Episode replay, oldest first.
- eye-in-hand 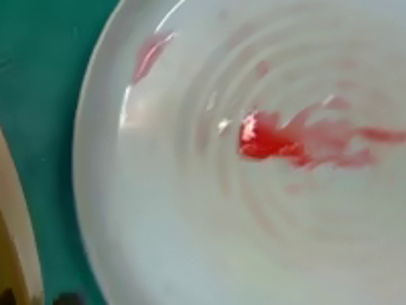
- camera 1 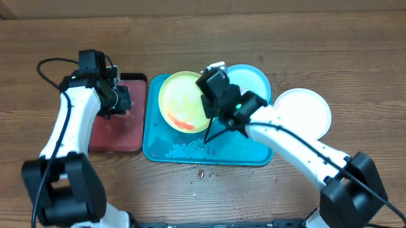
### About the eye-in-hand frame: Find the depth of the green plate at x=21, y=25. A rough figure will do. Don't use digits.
Twenty-three centimetres.

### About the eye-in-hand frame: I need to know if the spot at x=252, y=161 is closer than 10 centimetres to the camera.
No.

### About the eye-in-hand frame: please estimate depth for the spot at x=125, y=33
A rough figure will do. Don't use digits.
Twenty-two centimetres.

